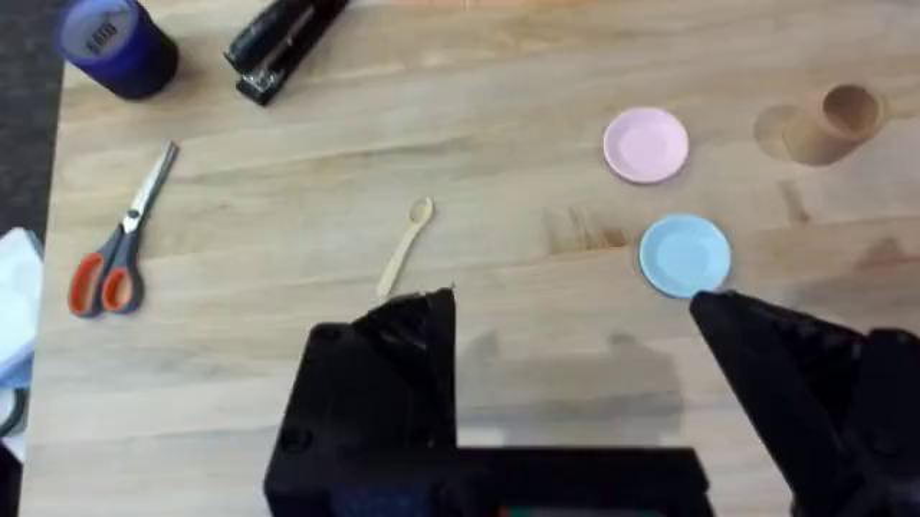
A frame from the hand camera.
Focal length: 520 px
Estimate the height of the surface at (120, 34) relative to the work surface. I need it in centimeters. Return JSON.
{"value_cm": 7.1}

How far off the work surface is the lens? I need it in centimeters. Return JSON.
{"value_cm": 49.7}

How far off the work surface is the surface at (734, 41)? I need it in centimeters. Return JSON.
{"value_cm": 0.0}

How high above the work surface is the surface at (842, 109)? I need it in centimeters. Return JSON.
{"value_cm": 3.3}

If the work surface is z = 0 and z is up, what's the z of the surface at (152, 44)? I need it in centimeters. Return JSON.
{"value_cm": 4.5}

